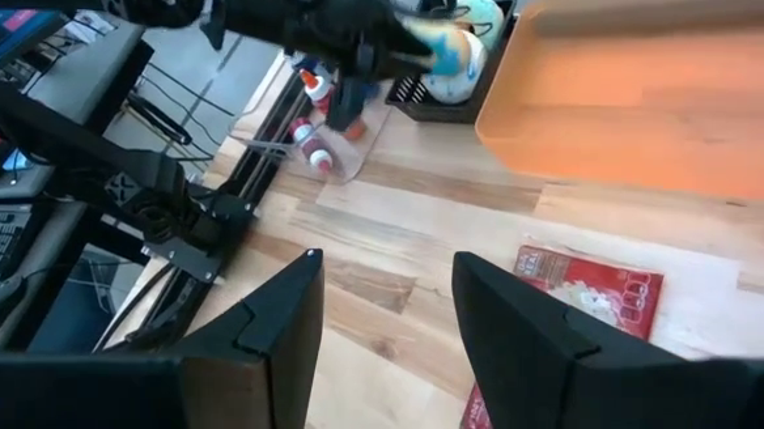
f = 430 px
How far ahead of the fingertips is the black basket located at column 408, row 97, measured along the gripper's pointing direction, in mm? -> ~430 mm
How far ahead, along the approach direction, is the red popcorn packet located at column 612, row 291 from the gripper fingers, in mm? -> ~179 mm
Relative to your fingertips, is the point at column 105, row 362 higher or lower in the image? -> lower
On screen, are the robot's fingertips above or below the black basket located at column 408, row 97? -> below
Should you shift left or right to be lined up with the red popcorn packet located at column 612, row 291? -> right
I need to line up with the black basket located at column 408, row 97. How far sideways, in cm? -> 6.0 cm right
